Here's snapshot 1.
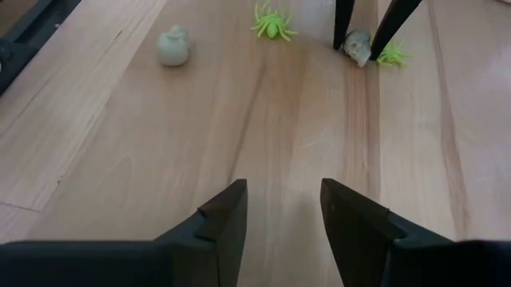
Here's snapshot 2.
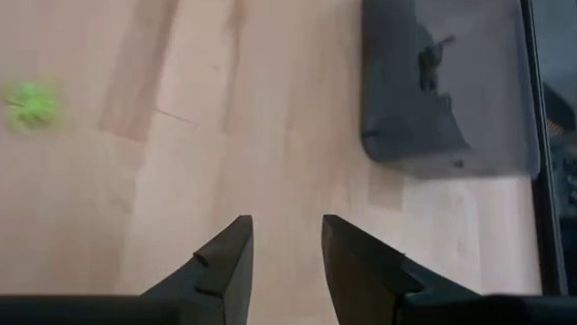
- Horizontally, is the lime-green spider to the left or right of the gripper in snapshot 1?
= right
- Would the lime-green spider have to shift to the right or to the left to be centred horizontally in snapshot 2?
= right
